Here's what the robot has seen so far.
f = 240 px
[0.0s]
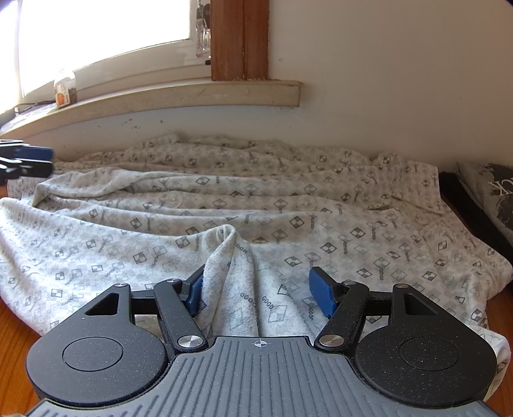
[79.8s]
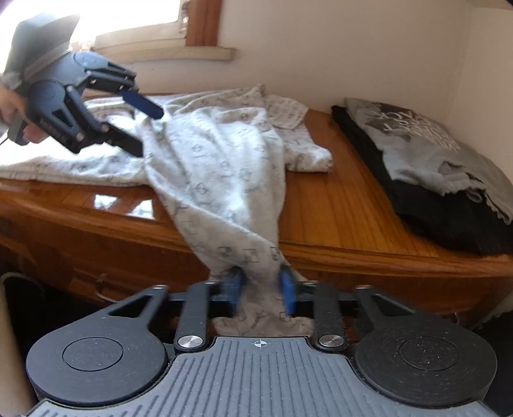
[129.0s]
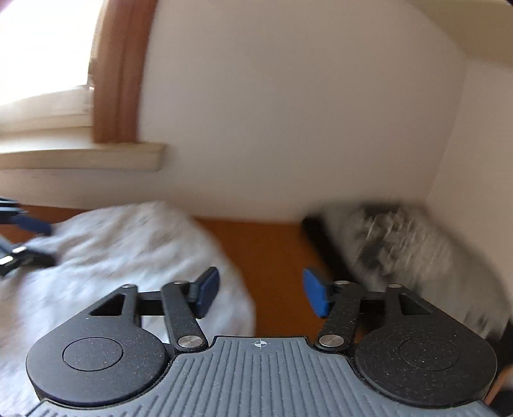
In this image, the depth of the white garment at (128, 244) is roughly 22 centimeters.
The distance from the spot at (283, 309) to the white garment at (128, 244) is 18 centimeters.
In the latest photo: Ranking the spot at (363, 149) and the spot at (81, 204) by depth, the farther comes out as the spot at (363, 149).
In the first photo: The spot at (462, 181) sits 25 centimeters from the camera.
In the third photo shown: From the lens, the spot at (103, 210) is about 23 centimeters away.
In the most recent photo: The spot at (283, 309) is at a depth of 25 centimeters.
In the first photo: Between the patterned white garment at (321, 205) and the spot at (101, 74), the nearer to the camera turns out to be the patterned white garment at (321, 205).
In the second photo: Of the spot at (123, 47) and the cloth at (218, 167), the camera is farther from the spot at (123, 47).
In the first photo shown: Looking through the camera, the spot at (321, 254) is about 17 centimeters away.
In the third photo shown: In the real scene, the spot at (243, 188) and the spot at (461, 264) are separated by 39 centimeters, point to point.
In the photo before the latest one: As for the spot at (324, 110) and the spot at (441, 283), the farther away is the spot at (324, 110).
